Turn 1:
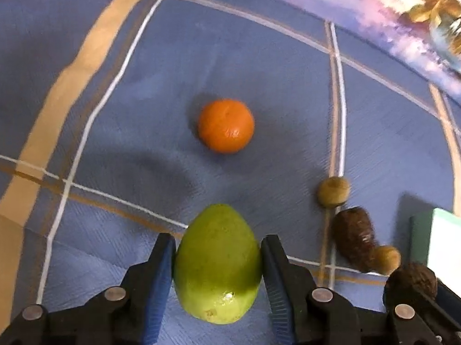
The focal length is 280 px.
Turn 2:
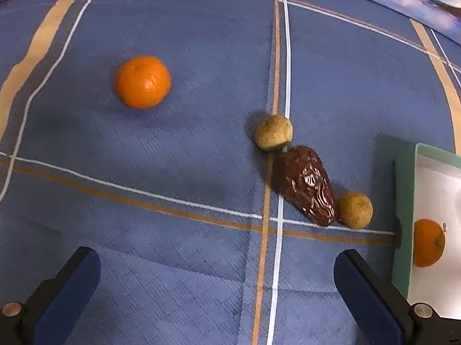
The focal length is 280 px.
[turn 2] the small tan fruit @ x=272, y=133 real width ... 1 inch.
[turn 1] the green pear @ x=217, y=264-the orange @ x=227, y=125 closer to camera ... The green pear.
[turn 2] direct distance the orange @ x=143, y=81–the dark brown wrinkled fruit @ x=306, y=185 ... 5 inches.
